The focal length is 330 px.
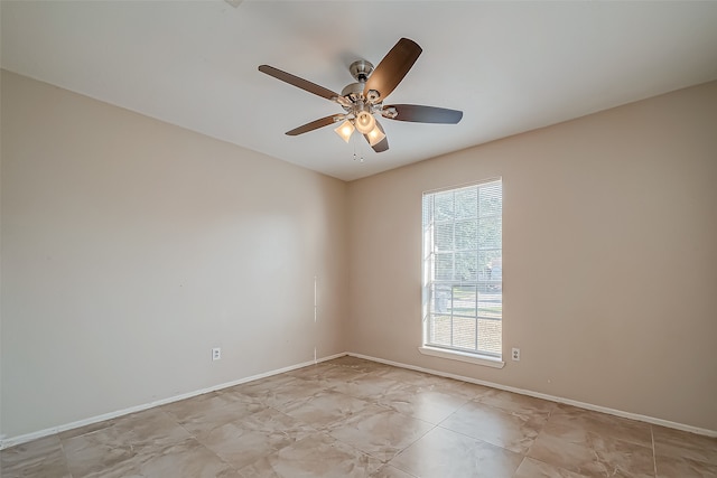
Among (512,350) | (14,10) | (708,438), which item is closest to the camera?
(14,10)

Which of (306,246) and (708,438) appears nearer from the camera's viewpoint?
(708,438)

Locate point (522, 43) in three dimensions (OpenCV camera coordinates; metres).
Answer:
(1.02, -1.22, 2.06)

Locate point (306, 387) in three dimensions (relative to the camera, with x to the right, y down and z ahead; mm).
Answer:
(-542, 1549, 3451)

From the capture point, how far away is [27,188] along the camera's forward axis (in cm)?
243

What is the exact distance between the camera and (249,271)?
12.3ft

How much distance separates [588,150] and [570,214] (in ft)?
1.91

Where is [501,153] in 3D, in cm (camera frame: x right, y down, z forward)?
(151, -90, 350)

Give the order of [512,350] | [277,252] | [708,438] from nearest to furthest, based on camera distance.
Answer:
[708,438] < [512,350] < [277,252]

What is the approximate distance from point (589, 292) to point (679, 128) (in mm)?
1457

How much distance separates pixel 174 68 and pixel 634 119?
3.63 meters

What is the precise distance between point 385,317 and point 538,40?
3.40m

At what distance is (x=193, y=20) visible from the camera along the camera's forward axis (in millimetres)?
1892

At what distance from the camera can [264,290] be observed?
153 inches

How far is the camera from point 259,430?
2.52 meters

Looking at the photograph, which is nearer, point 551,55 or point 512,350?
point 551,55

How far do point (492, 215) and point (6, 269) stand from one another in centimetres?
413

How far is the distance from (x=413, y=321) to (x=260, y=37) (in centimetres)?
338

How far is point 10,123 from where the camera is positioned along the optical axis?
2369 mm

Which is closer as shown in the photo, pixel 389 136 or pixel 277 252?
pixel 389 136

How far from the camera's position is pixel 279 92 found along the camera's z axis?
2596 mm

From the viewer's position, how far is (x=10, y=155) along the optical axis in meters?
2.36

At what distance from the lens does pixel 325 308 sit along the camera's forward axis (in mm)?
4637
